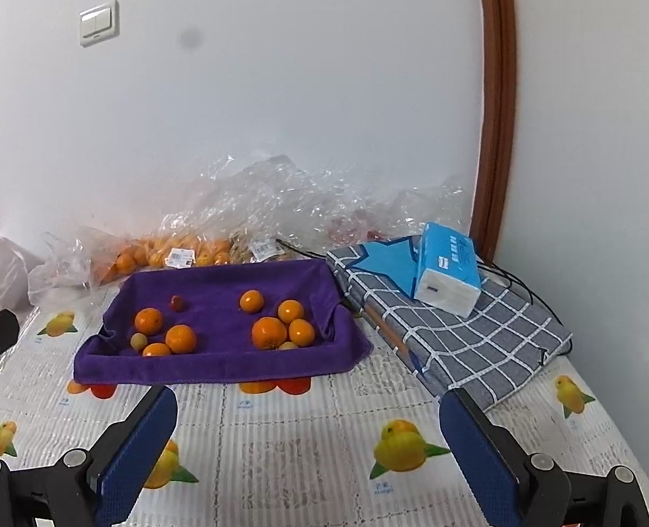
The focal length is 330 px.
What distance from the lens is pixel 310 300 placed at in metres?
0.483

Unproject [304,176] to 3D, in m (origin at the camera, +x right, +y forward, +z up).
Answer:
(-0.037, 0.634, 0.169)

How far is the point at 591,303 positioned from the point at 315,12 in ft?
2.328

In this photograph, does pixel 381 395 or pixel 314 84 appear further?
pixel 314 84

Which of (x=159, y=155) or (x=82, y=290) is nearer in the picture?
(x=82, y=290)

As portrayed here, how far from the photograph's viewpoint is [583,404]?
301 millimetres

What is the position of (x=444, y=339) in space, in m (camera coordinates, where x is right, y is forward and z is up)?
(0.148, 0.385, -0.090)

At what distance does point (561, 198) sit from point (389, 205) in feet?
1.138

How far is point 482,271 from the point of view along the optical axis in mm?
540

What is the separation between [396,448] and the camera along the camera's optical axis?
11.09 inches

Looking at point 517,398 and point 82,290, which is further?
point 82,290

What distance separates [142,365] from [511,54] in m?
0.833

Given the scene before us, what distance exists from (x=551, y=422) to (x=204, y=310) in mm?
485

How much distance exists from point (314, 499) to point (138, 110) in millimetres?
681

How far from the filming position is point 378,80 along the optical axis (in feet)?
1.896

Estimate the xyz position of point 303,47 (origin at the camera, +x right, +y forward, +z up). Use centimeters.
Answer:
(-3.3, 53.1, 40.6)

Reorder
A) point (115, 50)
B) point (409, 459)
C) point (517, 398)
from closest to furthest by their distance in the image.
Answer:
point (409, 459) → point (517, 398) → point (115, 50)

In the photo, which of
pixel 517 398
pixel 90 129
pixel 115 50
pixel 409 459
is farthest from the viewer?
pixel 90 129

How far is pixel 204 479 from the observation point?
9.60 inches

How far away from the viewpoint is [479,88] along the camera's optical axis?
59.8 cm

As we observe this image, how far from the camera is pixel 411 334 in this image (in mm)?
367

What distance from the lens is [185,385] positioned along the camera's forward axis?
1.142ft

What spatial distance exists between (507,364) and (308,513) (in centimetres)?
28.4
